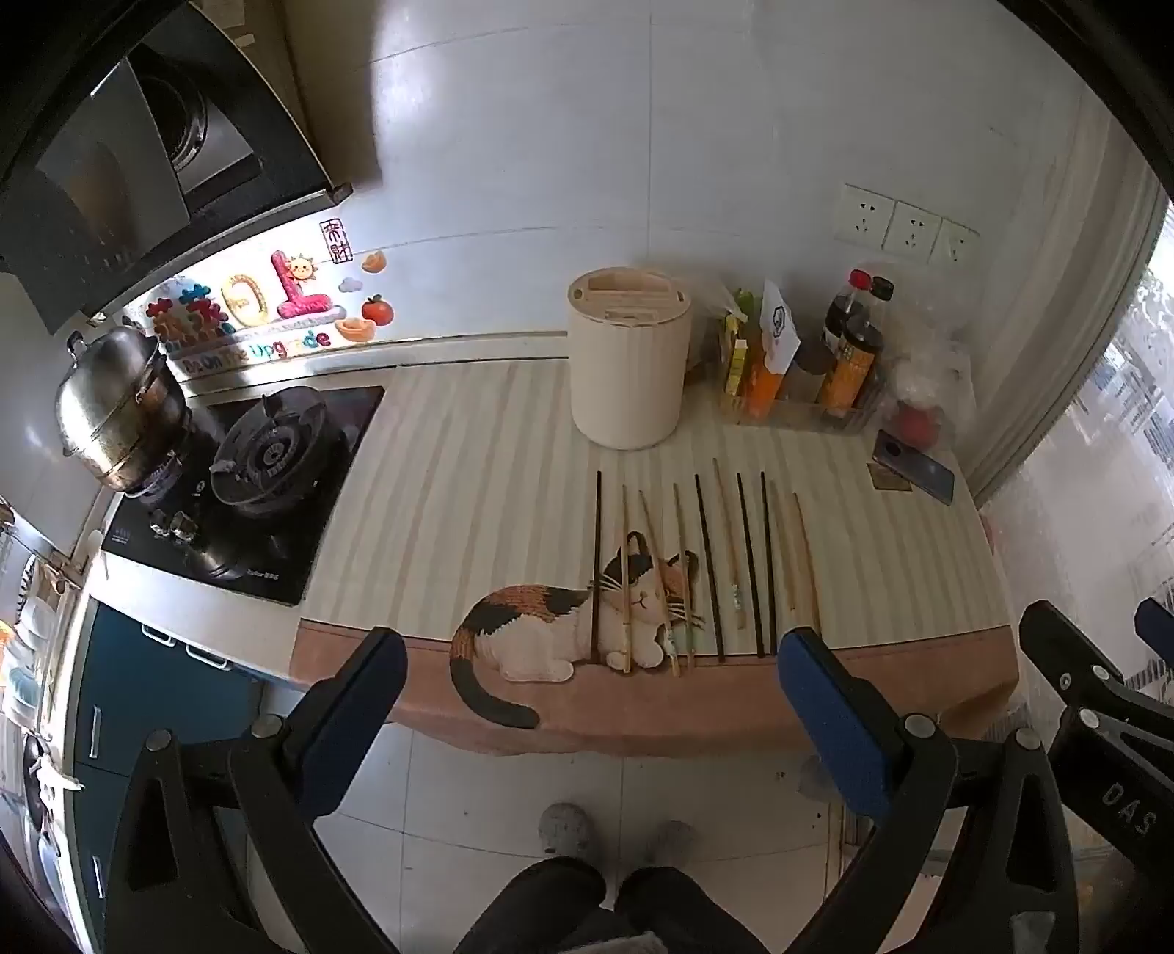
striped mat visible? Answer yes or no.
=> Yes.
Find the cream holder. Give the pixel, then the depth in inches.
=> column 629, row 358, 17.9 inches
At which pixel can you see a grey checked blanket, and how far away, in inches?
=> Not visible.
